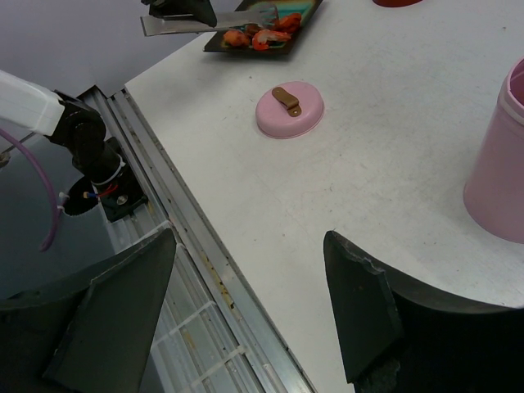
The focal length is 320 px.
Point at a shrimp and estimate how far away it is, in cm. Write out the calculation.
Position in the image: (264, 36)
Endpoints: (253, 44), (281, 32)
Size in pixels = √((281 - 253)² + (44 - 32)²) = 30 px
Real size ≈ 5.8 cm
Depth = focal length × real size / size in pixels = 320 × 5.8 / 30 = 61.9 cm
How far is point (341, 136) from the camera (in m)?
0.462
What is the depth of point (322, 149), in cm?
45.9
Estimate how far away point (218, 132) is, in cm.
54.7
